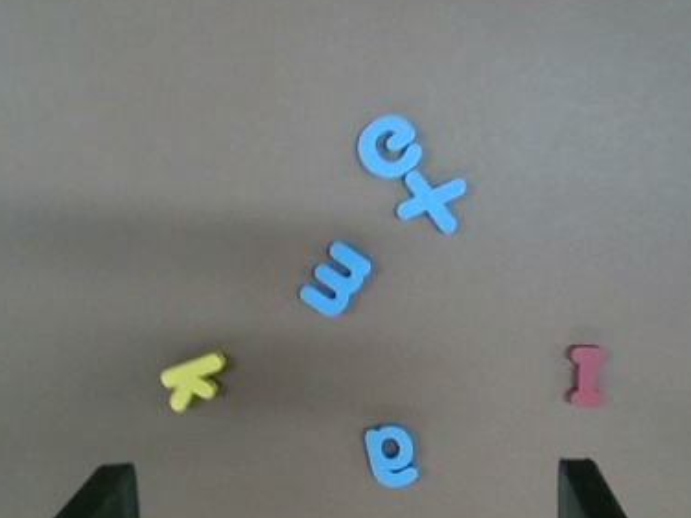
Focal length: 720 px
Q: How far does the spot at pixel (122, 28) lie from the point of view of this shot?
A: Its depth is about 37.6 cm.
Q: Is the gap between the camera and the spot at pixel (264, 415) smaller than 23 cm?
A: No
Q: How far back from the lens is the spot at pixel (673, 34)?
A: 35.4 cm from the camera.
Q: Estimate the camera's range to the spot at pixel (483, 329).
A: 37.9 cm, roughly.
Q: How far from the camera would you say the spot at pixel (546, 10) is?
A: Maybe 35.9 cm.
Q: Camera-to-spot at pixel (286, 345) range?
A: The depth is 38.9 cm.
